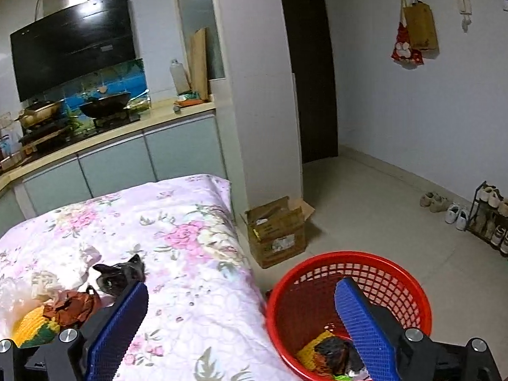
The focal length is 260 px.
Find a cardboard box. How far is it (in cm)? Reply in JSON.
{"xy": [275, 226], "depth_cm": 120.8}
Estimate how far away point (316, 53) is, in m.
1.933
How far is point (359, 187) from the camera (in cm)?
184.3
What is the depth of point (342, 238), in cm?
138.4
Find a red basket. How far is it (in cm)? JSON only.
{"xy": [301, 308], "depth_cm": 37.1}
